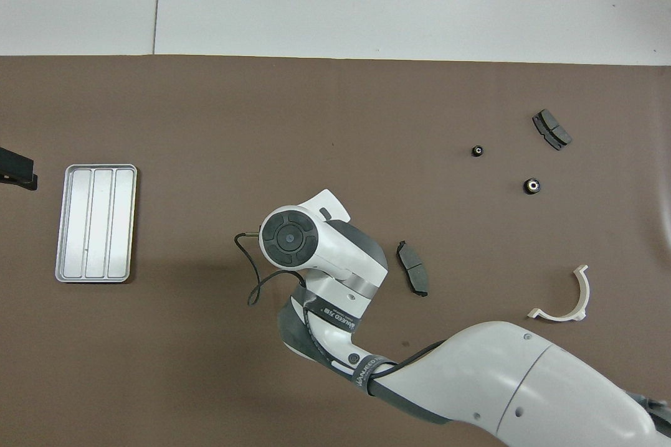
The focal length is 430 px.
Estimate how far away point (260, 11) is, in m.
0.947
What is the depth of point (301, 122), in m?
0.911
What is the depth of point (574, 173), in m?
0.896
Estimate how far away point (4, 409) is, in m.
0.815
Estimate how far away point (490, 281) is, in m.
0.868
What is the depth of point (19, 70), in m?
0.925
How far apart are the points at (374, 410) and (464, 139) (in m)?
0.583
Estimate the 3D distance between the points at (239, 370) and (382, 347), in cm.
28.6
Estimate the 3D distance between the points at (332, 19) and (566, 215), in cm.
65.7
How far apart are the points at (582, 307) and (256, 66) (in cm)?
83.9
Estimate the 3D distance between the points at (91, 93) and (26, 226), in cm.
31.0
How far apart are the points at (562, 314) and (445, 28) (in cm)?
66.0
